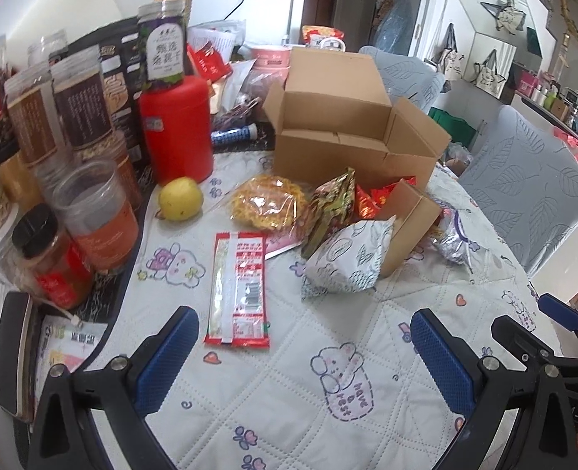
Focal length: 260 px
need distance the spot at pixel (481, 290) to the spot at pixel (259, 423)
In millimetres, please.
302 millimetres

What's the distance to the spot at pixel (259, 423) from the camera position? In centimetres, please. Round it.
16 centimetres

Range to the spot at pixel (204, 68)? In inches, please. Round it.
18 inches

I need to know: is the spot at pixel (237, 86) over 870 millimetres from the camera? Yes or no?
No

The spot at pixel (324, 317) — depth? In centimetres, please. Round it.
24 centimetres

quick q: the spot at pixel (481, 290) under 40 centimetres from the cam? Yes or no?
Yes

